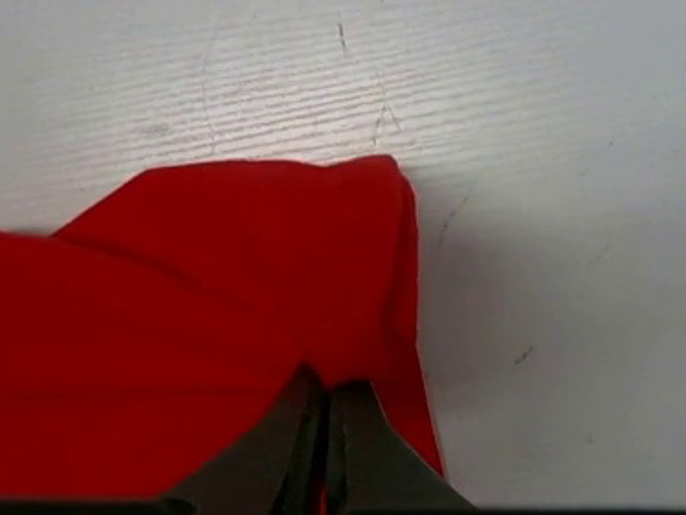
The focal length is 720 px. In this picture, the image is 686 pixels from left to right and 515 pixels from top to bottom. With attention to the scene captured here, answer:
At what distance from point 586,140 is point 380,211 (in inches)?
3.09

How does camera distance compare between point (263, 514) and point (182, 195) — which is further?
point (182, 195)

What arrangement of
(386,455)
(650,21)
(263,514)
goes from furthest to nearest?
(650,21), (386,455), (263,514)

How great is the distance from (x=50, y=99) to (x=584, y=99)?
0.632 feet

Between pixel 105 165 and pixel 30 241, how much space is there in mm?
39

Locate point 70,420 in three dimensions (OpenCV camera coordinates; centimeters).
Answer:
(-9.9, 6.0, 26.1)

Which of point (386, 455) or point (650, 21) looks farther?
point (650, 21)

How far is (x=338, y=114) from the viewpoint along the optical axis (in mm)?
260

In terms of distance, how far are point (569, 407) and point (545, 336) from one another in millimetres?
29

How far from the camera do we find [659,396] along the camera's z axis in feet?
0.846

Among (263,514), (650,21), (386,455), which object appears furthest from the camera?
(650,21)

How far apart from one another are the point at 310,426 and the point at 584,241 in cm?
17.8

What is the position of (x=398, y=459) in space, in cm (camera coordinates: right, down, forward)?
(0.7, 2.6, 9.1)

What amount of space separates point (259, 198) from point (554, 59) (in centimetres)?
11.3

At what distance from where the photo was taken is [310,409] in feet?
0.367

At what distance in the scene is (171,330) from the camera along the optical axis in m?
0.249

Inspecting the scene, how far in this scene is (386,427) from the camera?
104 millimetres

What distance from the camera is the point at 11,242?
0.255 m

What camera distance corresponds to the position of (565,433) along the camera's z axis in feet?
0.860

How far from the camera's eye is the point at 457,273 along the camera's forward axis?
0.260m

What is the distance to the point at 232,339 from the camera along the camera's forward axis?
0.247m

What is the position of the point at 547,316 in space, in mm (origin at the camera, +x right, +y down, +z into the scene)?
(75, 22, 259)

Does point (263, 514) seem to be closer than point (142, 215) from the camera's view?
Yes
